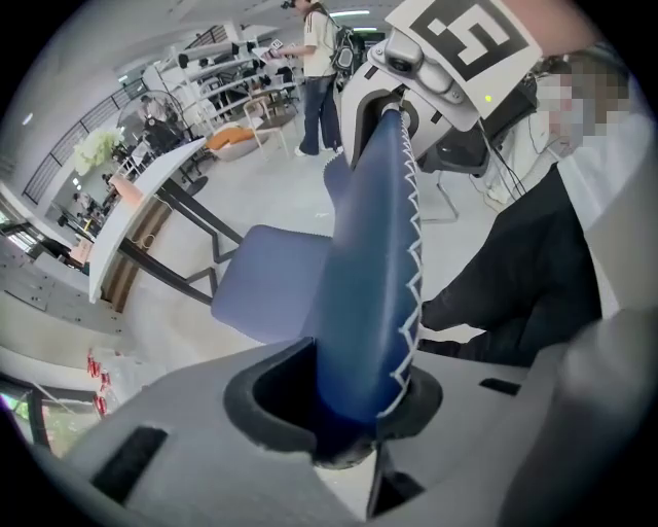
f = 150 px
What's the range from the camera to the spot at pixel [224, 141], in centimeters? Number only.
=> 155.5
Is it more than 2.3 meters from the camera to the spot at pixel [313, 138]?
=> no
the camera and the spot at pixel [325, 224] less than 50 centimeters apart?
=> no
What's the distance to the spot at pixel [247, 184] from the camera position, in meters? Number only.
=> 1.439
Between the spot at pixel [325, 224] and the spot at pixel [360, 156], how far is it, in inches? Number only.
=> 37.7
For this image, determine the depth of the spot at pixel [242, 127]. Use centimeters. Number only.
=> 174.5
